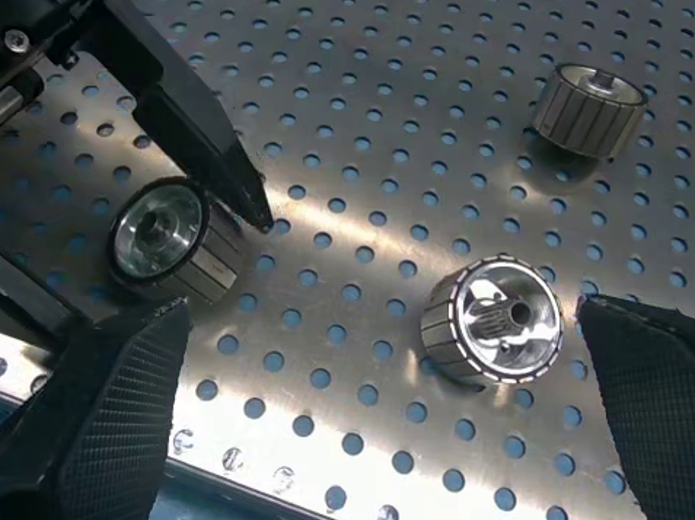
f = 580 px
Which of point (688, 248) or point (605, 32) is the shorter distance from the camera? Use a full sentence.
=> Looking at point (688, 248) and point (605, 32), the camera sits closer to point (688, 248).
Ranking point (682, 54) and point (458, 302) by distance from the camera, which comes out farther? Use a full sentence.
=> Ranking point (682, 54) and point (458, 302) by depth, the farther comes out as point (682, 54).
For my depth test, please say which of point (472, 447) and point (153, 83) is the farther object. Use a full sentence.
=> As for point (472, 447) and point (153, 83), the farther away is point (472, 447).
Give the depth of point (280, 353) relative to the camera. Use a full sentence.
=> From where the picture was taken, point (280, 353) is about 19cm away.
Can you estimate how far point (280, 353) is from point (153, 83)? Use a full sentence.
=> The straight-line distance between point (153, 83) and point (280, 353) is 9cm.
